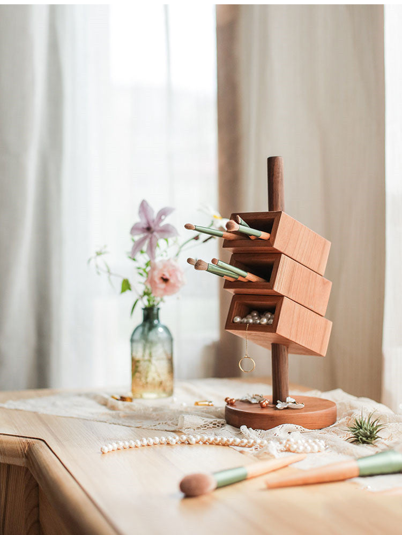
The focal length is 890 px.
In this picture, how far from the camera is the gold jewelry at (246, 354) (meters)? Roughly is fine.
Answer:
1.19
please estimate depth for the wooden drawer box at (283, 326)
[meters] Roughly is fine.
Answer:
1.14
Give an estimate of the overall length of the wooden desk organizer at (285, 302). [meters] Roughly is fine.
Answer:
0.35
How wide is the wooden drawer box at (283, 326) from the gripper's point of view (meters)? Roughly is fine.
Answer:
0.07
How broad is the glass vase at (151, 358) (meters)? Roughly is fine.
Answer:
0.06
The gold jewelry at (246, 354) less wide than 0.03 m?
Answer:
Yes.
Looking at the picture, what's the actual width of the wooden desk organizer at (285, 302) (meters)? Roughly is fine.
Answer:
0.13
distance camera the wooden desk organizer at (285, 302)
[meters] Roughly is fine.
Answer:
1.14
